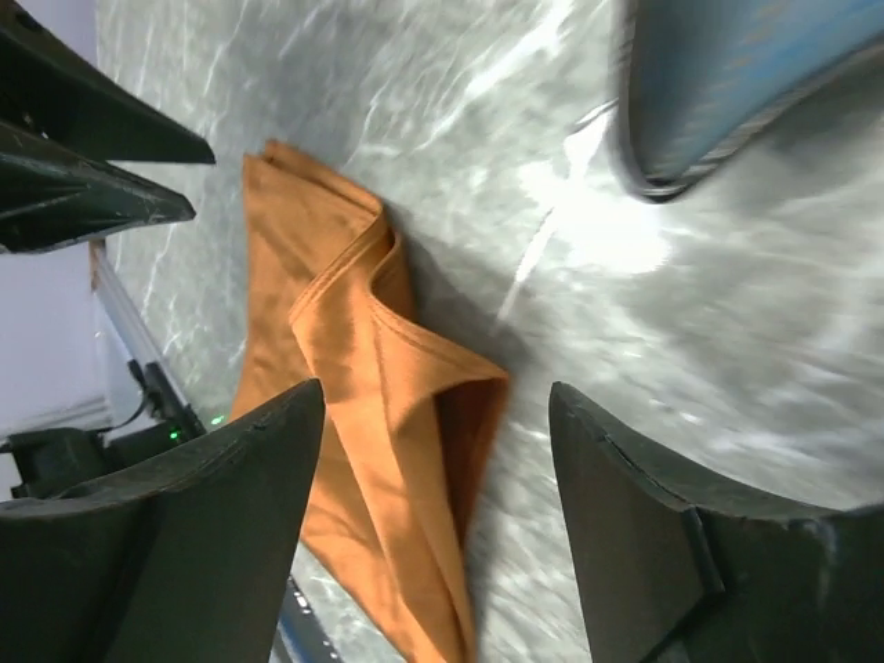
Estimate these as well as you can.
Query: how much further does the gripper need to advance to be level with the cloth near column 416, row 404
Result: 33 mm
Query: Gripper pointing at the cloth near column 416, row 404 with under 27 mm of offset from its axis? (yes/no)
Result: No
